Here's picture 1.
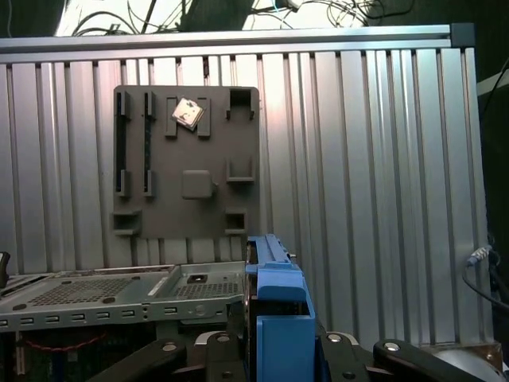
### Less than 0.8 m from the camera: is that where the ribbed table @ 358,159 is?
Yep

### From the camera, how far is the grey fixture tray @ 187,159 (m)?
0.450 m

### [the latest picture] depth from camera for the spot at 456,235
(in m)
0.483 m

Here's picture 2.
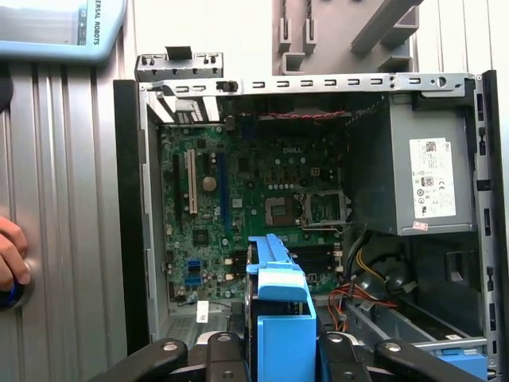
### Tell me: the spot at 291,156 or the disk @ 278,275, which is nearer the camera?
The disk @ 278,275

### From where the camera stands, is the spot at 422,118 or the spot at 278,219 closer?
The spot at 422,118

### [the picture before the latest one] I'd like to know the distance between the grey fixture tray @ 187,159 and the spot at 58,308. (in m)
0.242 m

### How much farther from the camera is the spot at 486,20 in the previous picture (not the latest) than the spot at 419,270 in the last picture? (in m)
0.939 m

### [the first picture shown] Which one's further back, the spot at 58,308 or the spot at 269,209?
The spot at 269,209

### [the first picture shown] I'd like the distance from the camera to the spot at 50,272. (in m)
0.445 m

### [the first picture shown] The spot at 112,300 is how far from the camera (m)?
0.295 m

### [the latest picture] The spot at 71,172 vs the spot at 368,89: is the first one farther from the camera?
Yep

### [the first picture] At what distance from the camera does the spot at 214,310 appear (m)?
0.286 m

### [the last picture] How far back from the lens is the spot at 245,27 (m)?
0.460 m

